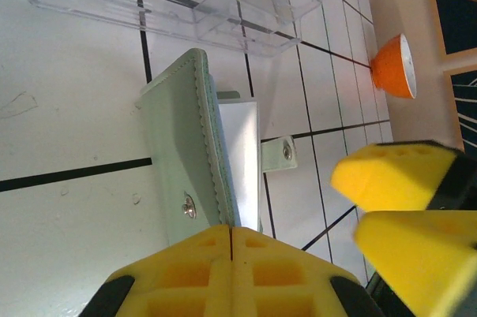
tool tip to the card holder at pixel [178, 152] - 4 centimeters
